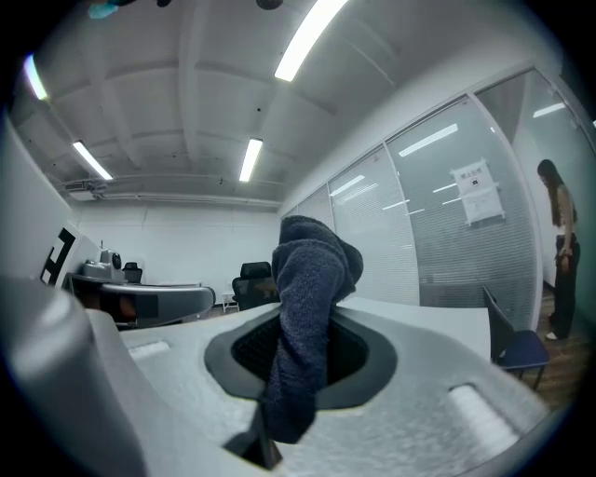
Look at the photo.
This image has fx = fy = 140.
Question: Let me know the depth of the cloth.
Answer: Approximately 8 centimetres.

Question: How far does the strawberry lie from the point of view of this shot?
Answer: I don't see the strawberry anywhere in the frame.

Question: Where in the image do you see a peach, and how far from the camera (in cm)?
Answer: I can't find the peach in this picture.

